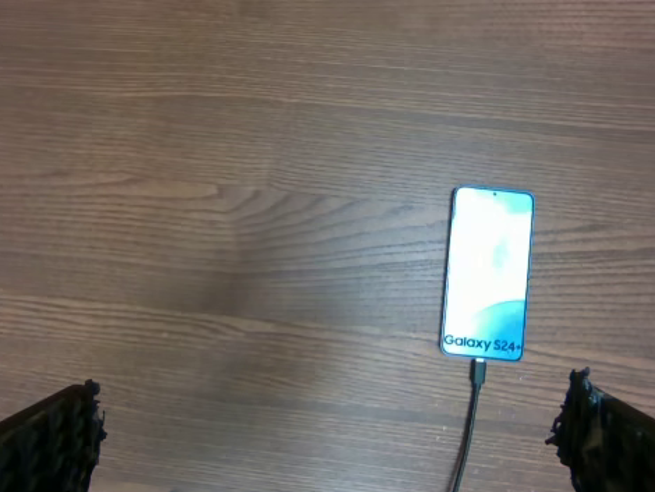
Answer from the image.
What's your best estimate of how long the phone near x=492, y=211 is? Reply in plain English.
The actual length of the phone near x=492, y=211 is close to 156 millimeters.

From where this photo was taken, how far away is the phone near x=492, y=211? Reply in plain English.
The depth of the phone near x=492, y=211 is 422 millimeters.

Before the grasp: does the phone near x=492, y=211 fit within a 180 millimeters grip aperture?
yes

